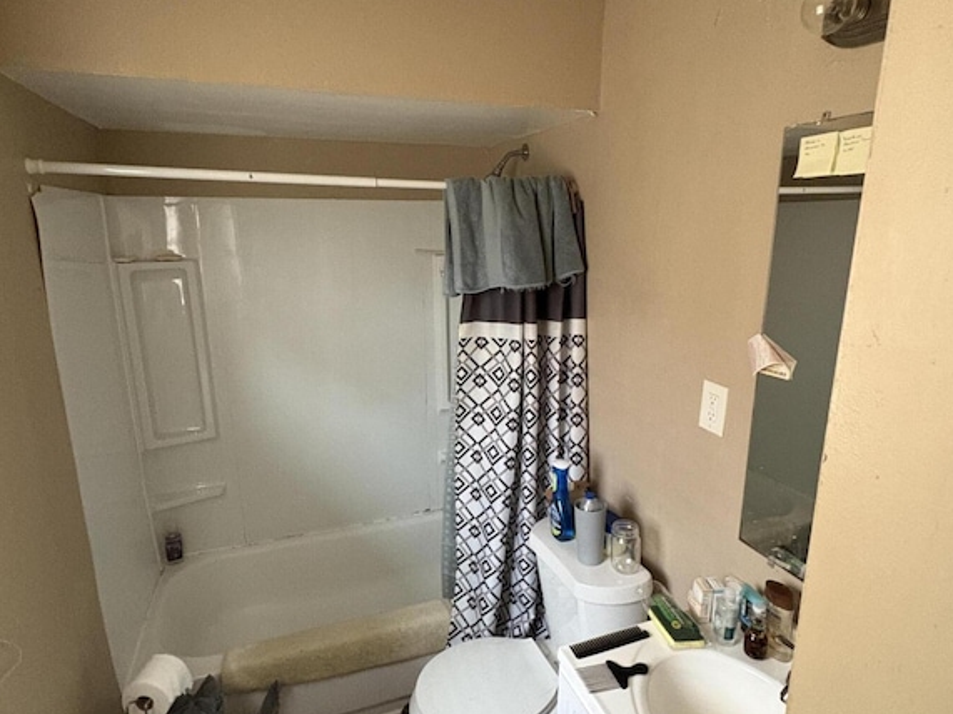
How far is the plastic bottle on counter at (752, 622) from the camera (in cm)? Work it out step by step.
Edges: (753, 587), (754, 660)
Real size ≈ 15.4 cm
Size in pixels = √((754 − 753)² + (660 − 587)²) = 73 px
Focal length ≈ 550 px
Depth = focal length × real size ÷ size in pixels = 550 × 15.4 ÷ 73 = 116.0 cm
